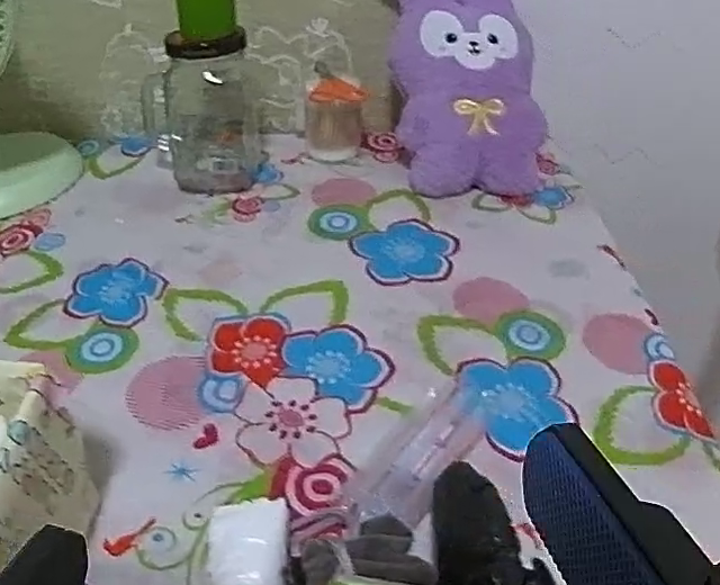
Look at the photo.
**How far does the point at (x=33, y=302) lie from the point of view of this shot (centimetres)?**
47.4

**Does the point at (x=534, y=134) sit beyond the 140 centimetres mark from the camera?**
no

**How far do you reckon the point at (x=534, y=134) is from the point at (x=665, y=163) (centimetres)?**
27.1

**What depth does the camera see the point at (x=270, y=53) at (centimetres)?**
68.4

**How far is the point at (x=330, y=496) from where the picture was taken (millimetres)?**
345

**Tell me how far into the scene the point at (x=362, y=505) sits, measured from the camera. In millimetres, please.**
318

